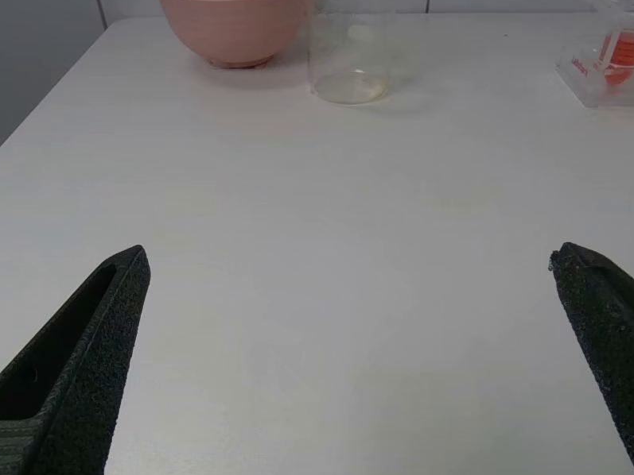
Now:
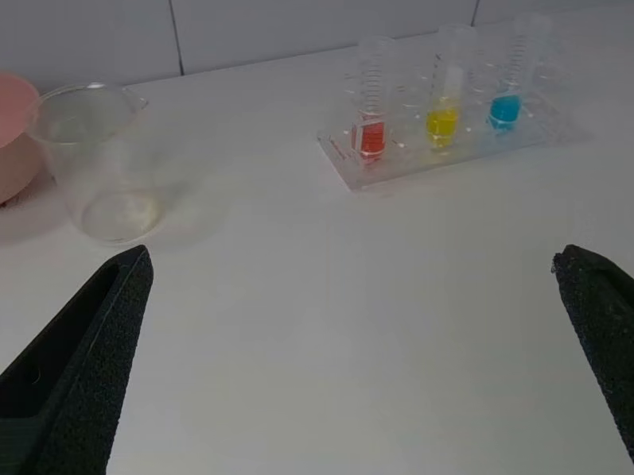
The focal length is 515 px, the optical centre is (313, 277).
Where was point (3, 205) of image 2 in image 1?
[259, 67]
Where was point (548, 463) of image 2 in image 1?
out of view
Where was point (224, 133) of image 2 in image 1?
[468, 49]
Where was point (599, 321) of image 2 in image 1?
on the gripper
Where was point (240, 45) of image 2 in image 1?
out of view
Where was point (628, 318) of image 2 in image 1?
on the gripper
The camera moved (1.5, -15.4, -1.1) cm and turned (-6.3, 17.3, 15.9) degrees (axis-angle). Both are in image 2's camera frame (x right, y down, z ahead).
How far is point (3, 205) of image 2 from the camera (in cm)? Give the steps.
In image 1: (259, 67)
Lens distortion: small
Corrected for the turn = (259, 67) rotated by (6.3, -17.3, -15.9) degrees = (9, 22)
Parallax in y = 22 - 205 = -183 px
Pixels from centre = 22 - 277 = -255 px
Depth = (focal length × move down - pixels from centre × move ahead) / parallax = (515 × (-15.4) - (-255) × (-1.1)) / (-183) = (-7931 - 280.5) / (-183) = -8211.5 / (-183) = 44.9 cm
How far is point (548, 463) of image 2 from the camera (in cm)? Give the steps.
In image 1: out of view, so can't triangulate
Estimated depth ≈ 31.5 cm
